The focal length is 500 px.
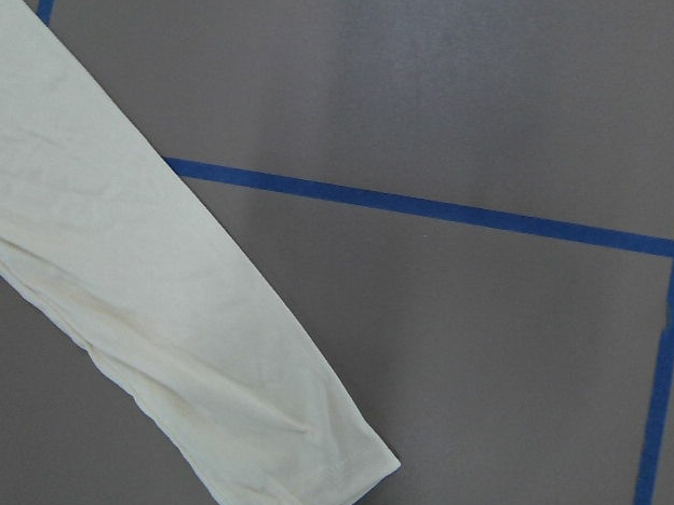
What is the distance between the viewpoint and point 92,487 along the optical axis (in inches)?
11.83

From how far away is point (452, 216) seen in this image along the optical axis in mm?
289

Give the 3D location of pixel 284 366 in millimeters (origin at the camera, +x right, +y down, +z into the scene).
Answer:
(-31, 67, 293)

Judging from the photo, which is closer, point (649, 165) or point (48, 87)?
point (649, 165)

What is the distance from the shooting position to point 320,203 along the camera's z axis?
11.60 inches

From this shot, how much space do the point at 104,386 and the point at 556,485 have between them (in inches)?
10.62

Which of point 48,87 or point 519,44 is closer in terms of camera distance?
point 519,44

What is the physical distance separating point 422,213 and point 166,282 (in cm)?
15.8

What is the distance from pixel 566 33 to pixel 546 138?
62 mm

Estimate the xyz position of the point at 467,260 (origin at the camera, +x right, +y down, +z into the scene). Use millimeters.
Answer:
(75, 5, 288)

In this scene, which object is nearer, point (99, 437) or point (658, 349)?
point (658, 349)

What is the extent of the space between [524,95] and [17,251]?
319mm

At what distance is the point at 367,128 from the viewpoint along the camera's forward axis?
294 millimetres

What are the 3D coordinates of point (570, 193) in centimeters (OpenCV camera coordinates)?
(13.3, -3.4, 28.4)

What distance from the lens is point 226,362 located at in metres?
0.296

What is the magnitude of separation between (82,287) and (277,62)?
0.180 metres

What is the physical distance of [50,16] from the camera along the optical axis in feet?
1.019

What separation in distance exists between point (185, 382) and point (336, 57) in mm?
213

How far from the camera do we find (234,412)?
11.60 inches

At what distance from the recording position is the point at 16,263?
307mm

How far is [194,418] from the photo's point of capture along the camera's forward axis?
0.972 feet
